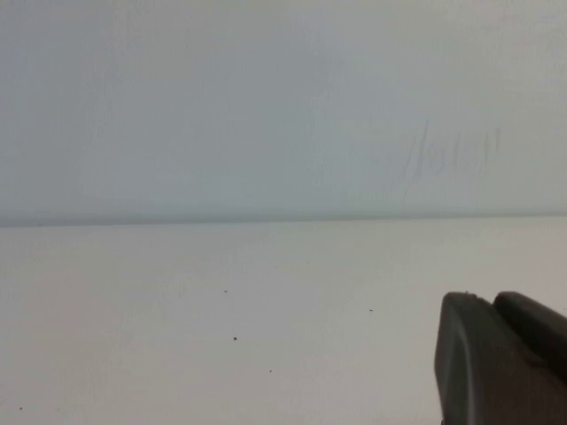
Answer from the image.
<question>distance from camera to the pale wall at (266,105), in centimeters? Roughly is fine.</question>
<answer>64 centimeters</answer>
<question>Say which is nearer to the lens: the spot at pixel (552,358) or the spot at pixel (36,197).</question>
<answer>the spot at pixel (552,358)</answer>
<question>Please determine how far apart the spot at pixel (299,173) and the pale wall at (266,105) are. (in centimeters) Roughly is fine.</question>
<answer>10 centimeters</answer>
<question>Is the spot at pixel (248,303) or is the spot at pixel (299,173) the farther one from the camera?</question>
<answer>the spot at pixel (299,173)</answer>
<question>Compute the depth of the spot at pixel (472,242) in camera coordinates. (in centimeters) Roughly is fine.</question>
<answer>65 centimeters</answer>
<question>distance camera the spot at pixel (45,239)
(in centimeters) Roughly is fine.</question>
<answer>67 centimeters</answer>
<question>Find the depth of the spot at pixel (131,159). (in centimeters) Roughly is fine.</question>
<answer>66 centimeters</answer>
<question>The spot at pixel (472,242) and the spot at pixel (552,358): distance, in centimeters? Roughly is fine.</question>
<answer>60 centimeters</answer>
